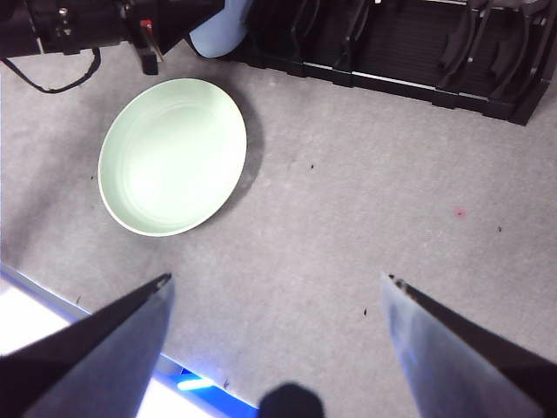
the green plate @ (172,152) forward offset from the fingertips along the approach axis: 14.7 inches
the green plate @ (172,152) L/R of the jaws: Left
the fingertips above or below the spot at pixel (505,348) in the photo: Above
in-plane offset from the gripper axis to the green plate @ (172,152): 5.6 inches to the left / 1.7 inches down
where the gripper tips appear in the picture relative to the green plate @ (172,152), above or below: Below
